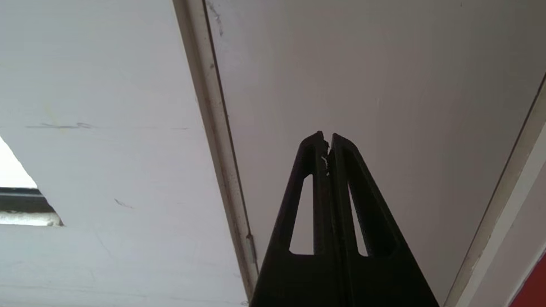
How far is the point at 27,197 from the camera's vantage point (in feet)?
3.037

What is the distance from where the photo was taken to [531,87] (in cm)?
53.2

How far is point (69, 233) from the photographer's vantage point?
90.5cm

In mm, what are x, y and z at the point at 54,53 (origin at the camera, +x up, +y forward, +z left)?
(153, 586, 332)

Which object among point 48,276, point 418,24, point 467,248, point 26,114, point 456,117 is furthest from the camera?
point 48,276

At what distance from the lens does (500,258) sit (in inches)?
29.31

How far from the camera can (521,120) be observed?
57.1cm

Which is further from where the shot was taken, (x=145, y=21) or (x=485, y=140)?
(x=485, y=140)

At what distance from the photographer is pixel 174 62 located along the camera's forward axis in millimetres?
565

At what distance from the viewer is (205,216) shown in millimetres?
791

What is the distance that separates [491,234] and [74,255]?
0.995 metres

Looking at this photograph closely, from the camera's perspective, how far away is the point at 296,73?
57.8 cm

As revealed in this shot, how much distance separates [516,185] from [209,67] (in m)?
0.582

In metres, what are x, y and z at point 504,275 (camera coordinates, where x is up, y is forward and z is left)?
(-0.272, 0.779, -0.516)

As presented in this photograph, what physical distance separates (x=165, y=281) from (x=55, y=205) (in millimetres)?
336

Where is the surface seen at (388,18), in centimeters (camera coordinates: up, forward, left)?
(18.7, 50.2, -16.1)

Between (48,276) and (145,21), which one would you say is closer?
(145,21)

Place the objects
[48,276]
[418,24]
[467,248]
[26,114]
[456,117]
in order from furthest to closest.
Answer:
[48,276] > [467,248] > [26,114] > [456,117] > [418,24]

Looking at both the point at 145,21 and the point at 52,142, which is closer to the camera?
the point at 145,21

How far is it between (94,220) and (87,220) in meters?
0.016

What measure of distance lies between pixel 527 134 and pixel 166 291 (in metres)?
0.936

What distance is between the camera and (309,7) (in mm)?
511

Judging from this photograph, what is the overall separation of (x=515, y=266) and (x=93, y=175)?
2.963ft
